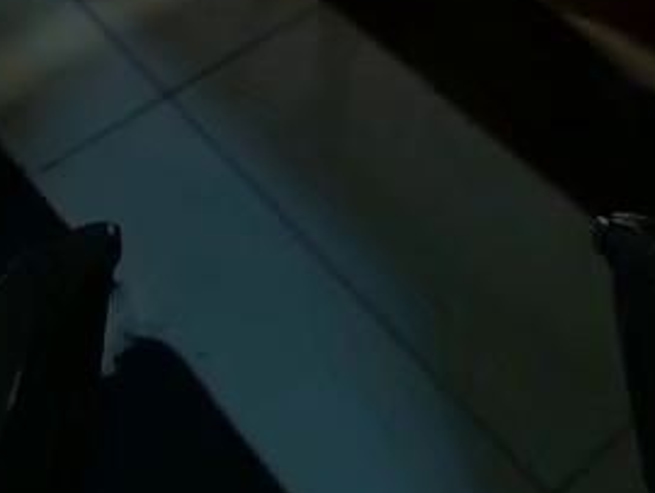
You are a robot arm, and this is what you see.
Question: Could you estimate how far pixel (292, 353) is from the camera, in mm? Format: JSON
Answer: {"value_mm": 965}

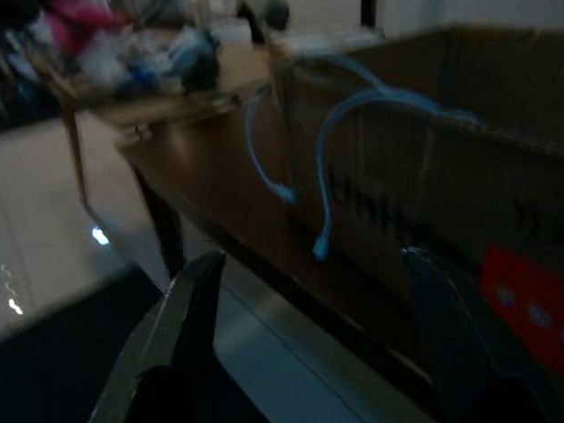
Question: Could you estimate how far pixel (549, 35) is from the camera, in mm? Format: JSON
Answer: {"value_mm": 414}

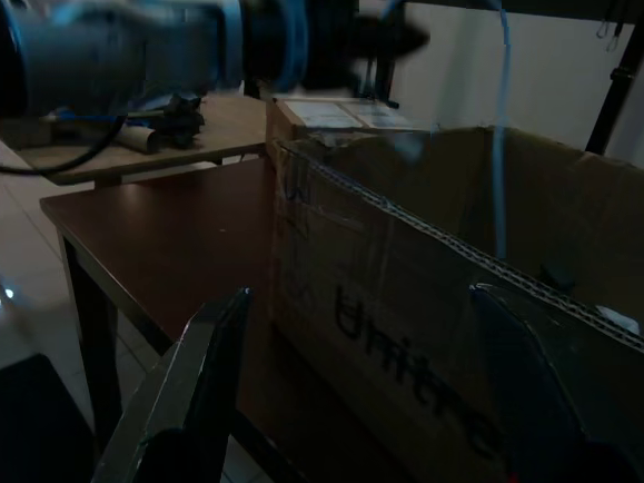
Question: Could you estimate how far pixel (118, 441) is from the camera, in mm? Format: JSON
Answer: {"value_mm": 65}

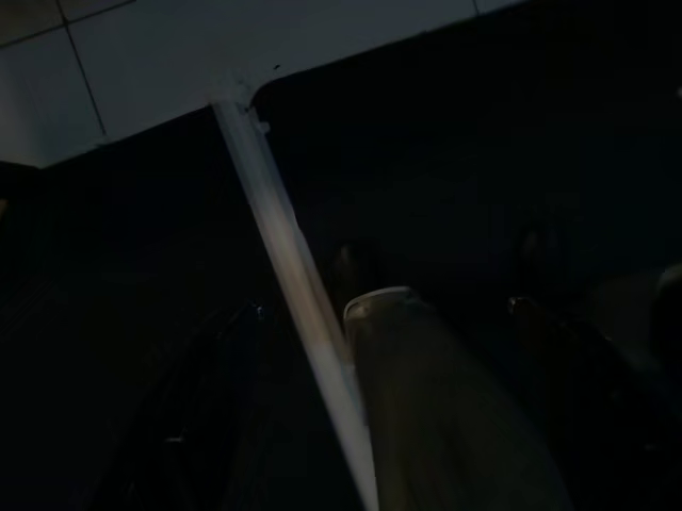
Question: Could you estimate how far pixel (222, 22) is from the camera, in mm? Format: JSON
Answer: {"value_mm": 633}

